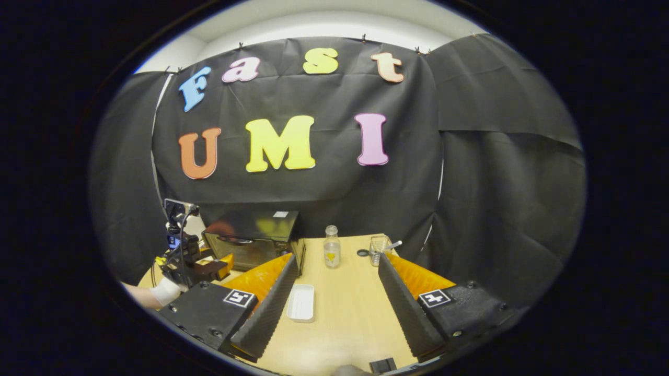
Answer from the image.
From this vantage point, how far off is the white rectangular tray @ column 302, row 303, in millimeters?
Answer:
383 mm
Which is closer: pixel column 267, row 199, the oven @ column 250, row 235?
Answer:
the oven @ column 250, row 235
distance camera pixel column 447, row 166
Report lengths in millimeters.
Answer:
822 mm
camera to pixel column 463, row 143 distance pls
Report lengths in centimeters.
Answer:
67.2 cm
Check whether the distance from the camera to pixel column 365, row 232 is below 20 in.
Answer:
no
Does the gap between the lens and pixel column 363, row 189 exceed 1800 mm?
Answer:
no
